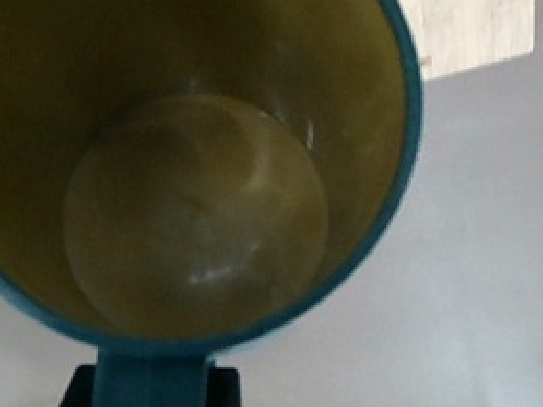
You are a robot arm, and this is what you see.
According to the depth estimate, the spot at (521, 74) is 72.1 cm from the camera.
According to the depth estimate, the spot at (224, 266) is 18.6 cm from the camera.
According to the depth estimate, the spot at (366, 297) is 103.9 cm from the camera.
